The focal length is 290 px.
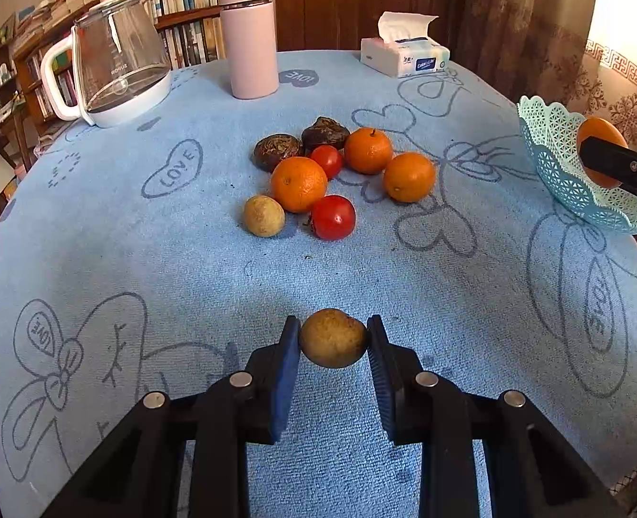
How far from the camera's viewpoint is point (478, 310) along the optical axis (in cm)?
15.8

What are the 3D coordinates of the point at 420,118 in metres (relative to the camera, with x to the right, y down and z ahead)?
(0.113, -0.156, 0.285)

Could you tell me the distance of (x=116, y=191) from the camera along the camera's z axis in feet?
0.733

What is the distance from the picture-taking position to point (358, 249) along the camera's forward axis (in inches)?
7.34

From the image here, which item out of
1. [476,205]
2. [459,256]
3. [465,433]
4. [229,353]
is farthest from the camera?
[476,205]

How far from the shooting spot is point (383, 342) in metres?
0.096

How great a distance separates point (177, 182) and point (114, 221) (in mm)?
66

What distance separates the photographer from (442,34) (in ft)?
2.980

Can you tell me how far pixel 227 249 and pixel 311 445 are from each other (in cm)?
13.0

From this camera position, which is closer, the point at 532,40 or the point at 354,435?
the point at 354,435

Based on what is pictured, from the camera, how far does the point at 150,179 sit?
23.2cm

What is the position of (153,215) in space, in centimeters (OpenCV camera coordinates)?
(-13.2, -3.4, 20.6)

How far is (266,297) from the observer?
0.167 m

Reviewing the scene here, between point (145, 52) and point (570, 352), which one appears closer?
point (570, 352)

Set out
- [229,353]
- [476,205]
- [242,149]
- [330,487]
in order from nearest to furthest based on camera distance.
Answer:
1. [330,487]
2. [229,353]
3. [476,205]
4. [242,149]

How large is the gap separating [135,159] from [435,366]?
320 mm

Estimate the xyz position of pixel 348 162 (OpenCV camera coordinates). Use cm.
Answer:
(2.4, -7.7, 22.2)

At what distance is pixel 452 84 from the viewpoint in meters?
0.354

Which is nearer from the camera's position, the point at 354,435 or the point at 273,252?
the point at 354,435

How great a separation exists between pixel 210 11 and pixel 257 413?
125.5cm

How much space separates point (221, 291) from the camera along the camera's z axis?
0.169 meters

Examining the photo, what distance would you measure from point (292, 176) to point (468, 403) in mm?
162

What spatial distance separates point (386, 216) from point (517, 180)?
0.157m
